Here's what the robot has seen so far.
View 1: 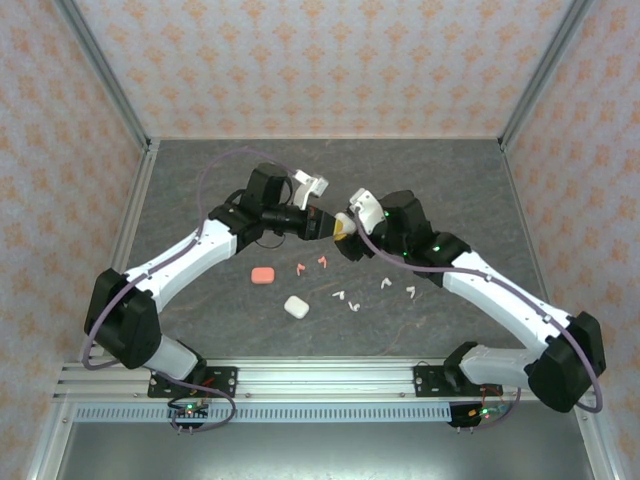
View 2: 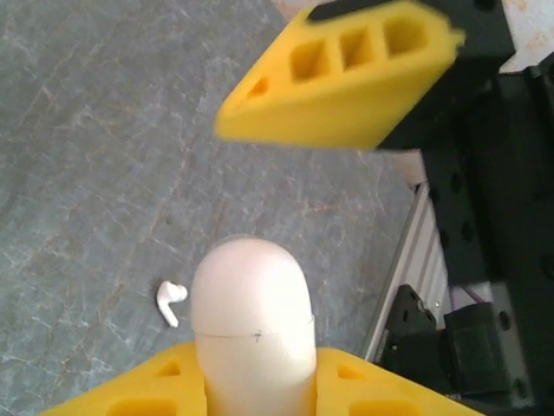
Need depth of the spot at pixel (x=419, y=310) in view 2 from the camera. 0.560 metres
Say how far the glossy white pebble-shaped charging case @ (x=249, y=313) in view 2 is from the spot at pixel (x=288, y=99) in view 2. 0.067 metres
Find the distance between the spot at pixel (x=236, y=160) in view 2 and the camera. 0.444 metres
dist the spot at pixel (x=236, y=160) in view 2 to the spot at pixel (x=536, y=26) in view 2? 0.393 metres
